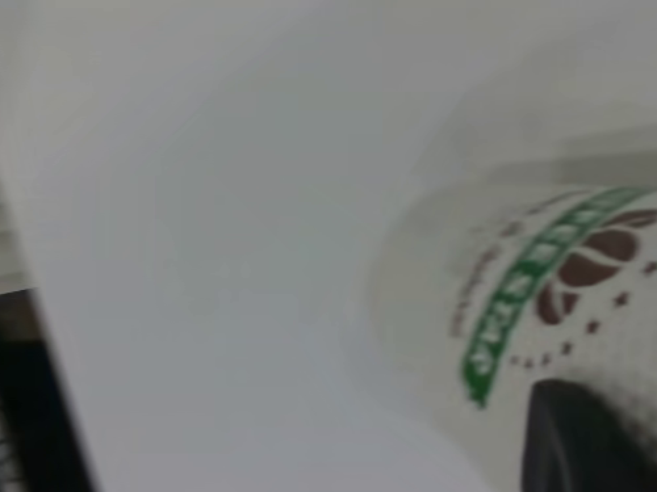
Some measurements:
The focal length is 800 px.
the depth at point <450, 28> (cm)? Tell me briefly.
The range from the camera to point <450, 28> is 23.7 cm.

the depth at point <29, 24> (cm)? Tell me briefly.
The range from the camera to point <29, 24> is 41.0 cm.

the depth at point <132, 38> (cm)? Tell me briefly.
The range from the camera to point <132, 38> is 35.0 cm.

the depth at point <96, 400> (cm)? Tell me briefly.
The range from the camera to point <96, 400> is 45.6 cm.

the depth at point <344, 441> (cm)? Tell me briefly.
The range from the camera to point <344, 441> is 31.3 cm.

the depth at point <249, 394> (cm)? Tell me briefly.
The range from the camera to point <249, 394> is 35.1 cm.

